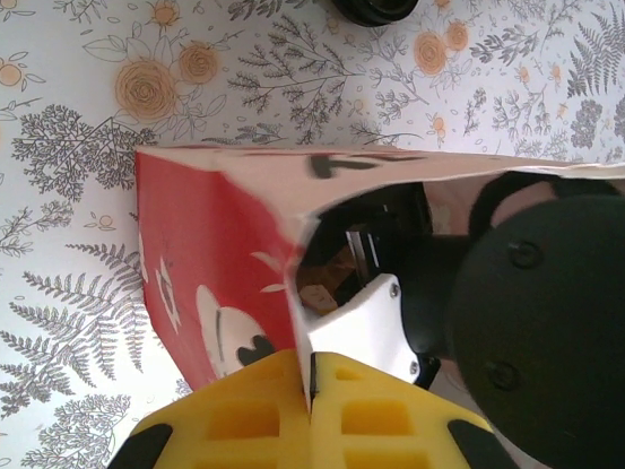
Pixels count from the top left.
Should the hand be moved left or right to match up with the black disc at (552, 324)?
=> Right.
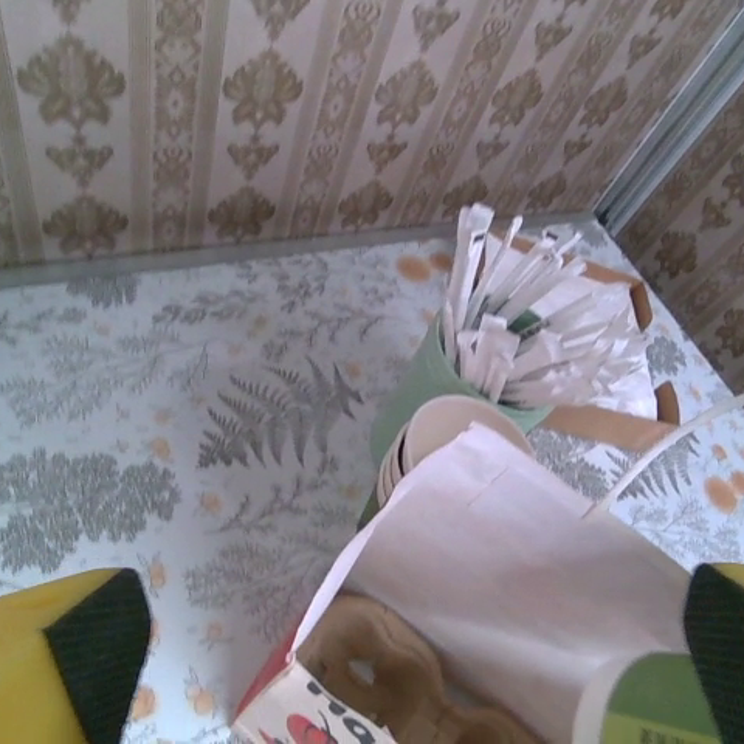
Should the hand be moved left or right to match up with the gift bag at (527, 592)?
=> Right.
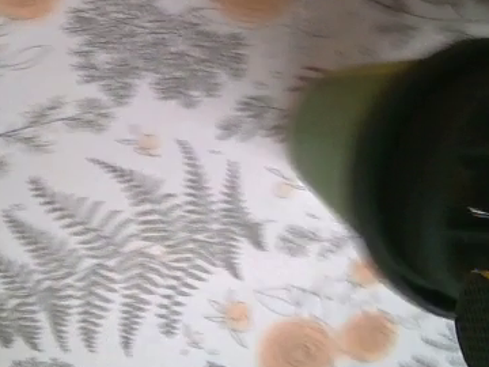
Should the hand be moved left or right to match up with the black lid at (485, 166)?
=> Right.
